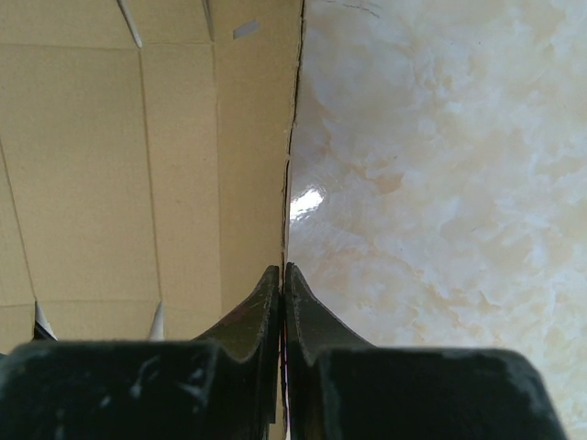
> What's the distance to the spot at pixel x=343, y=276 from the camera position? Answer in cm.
The spot at pixel x=343, y=276 sits about 27.7 centimeters away.
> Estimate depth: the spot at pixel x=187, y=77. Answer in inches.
Depth: 8.7 inches.
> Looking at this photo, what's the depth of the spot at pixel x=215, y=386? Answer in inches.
I'd say 1.2 inches.
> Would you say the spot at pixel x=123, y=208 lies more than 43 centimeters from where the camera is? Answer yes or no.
No.
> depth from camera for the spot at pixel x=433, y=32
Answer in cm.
22.5 centimeters from the camera.
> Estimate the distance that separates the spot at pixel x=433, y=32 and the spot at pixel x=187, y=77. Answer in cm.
Just about 15.7 centimeters.
